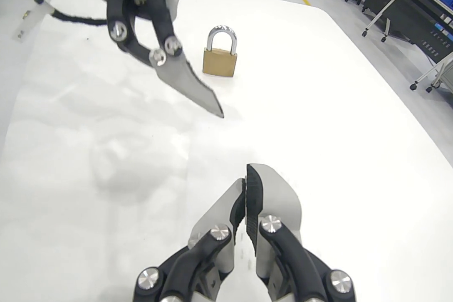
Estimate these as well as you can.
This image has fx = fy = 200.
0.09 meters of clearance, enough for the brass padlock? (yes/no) Yes
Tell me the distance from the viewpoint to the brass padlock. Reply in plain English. I'd say 0.267 meters.
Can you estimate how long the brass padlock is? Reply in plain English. It's about 0.061 meters long.
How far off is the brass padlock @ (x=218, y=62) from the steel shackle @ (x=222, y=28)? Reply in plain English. Best guess: 0.040 meters.
